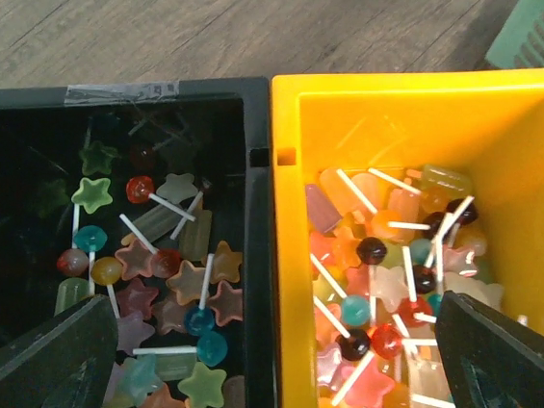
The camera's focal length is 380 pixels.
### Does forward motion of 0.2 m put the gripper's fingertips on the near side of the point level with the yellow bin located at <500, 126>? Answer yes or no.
no

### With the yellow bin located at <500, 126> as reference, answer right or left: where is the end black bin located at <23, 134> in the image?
left

